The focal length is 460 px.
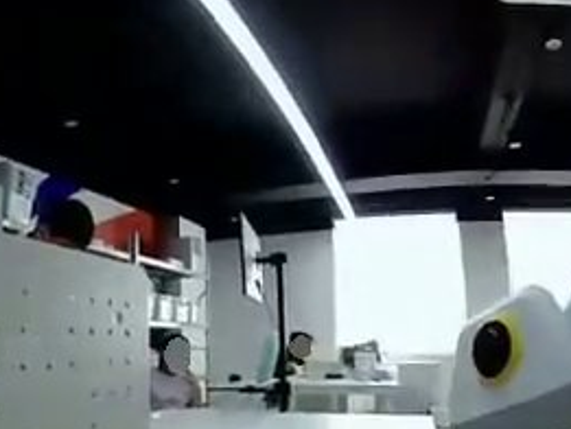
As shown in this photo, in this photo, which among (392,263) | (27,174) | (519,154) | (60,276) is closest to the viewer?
(60,276)

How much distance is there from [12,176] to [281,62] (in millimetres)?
1998

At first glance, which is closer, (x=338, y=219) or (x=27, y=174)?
(x=27, y=174)

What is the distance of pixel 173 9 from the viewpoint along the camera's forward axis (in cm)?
251.6

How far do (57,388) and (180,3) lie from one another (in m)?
2.615

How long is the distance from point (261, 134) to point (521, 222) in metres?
3.656

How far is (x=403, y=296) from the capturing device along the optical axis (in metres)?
5.442

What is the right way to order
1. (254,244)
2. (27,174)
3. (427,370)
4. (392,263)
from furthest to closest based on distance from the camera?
(392,263) → (427,370) → (27,174) → (254,244)

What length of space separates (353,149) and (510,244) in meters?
2.556

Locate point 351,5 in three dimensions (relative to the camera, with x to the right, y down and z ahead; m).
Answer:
(0.490, -1.337, 2.739)

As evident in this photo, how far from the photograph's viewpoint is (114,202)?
172.68 inches

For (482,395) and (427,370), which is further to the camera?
(427,370)

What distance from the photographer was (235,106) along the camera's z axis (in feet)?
11.864

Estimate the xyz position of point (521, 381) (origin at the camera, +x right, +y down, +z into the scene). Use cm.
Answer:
(9.4, 5.4, 15.3)

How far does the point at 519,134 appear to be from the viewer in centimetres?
428.5

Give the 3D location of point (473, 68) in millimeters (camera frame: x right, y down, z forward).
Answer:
(1520, -1202, 3330)

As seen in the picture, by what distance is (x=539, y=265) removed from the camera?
209.02 inches

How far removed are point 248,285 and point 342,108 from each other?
2310mm

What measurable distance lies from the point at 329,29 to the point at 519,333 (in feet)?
10.146

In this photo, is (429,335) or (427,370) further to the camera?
(429,335)

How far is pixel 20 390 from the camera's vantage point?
0.251 m

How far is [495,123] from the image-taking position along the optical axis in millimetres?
4121

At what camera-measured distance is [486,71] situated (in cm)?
335.0
